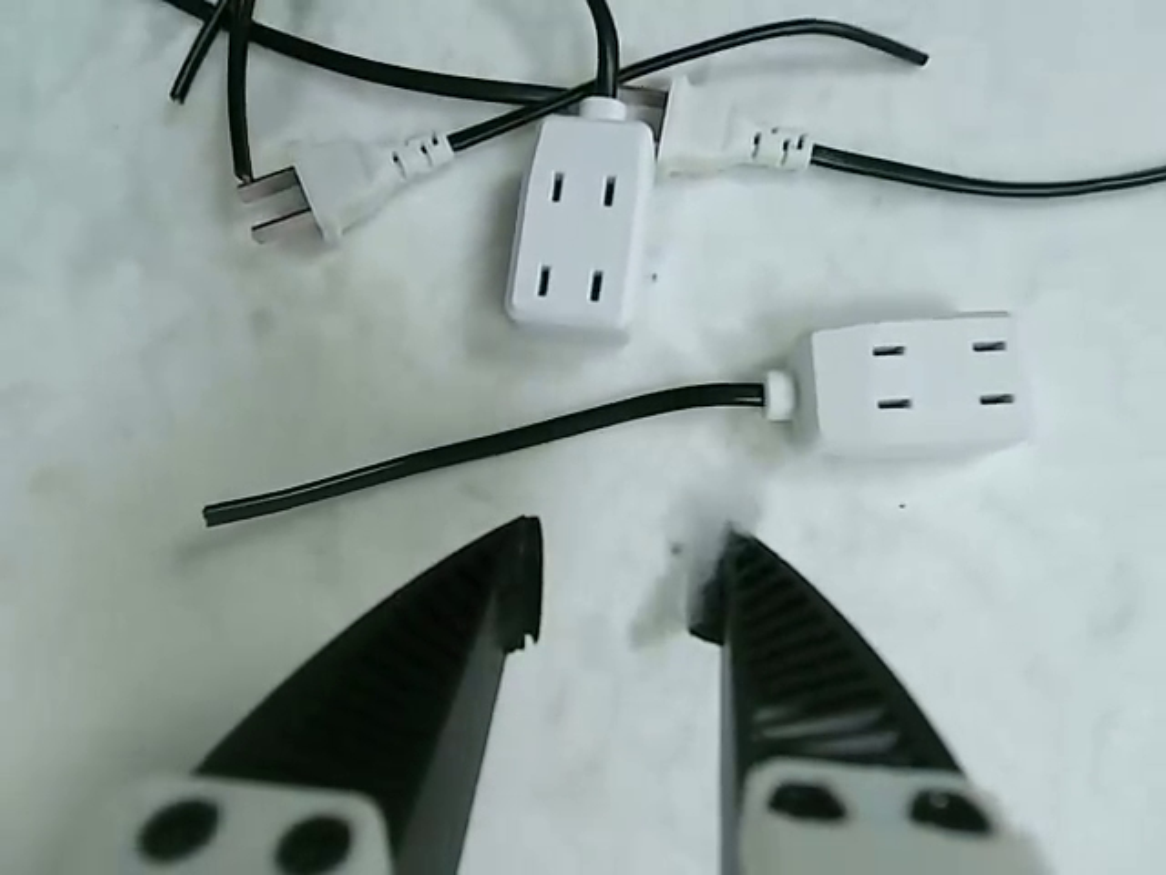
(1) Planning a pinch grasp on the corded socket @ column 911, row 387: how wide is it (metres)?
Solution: Roughly 0.029 metres.
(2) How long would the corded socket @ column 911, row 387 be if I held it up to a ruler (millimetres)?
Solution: Around 53 millimetres long.
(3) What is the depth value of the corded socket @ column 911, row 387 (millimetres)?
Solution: 176 millimetres.
